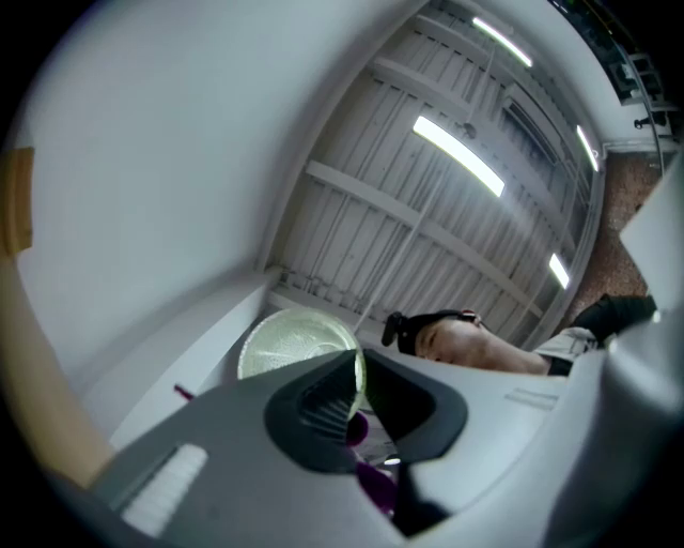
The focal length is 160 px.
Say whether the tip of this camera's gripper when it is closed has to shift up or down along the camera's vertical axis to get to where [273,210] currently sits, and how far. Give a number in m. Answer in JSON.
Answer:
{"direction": "up", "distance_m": 0.698}

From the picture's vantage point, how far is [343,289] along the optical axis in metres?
2.214

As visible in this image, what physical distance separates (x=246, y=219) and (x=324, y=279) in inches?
48.92

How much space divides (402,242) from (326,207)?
1052 mm

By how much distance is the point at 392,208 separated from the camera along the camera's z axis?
1606 millimetres

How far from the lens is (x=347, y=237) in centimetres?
199.3

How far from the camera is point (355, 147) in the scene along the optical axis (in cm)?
165.7

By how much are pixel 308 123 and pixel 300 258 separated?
1.561 metres

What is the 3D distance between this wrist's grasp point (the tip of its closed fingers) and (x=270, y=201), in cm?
171.8

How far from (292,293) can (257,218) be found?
1053mm

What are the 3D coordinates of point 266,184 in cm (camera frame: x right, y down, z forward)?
(-73.5, -76.8, 122.5)

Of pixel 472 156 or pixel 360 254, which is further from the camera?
pixel 360 254

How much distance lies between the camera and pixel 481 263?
182.9cm

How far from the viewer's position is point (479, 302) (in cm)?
225.9

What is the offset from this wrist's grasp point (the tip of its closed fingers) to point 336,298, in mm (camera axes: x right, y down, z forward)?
(-206, 320, 2142)

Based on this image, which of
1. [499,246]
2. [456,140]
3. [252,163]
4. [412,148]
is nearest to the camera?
[252,163]

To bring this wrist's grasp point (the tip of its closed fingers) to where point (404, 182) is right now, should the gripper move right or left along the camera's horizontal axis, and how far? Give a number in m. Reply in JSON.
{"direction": "right", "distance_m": 0.656}

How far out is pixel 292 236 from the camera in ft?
6.527

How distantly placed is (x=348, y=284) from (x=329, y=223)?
0.847 m

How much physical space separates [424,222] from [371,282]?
40.13 inches

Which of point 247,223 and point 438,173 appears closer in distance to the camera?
point 247,223

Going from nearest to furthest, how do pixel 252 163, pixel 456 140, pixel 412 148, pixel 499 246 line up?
pixel 252 163, pixel 456 140, pixel 412 148, pixel 499 246

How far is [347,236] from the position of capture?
198.8cm

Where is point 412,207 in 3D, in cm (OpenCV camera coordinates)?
(77.2, -80.8, 186.3)

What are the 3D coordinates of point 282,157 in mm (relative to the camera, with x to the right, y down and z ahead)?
(-613, -1035, 1223)

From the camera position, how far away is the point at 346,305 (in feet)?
7.518

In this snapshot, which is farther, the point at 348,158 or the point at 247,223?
the point at 348,158
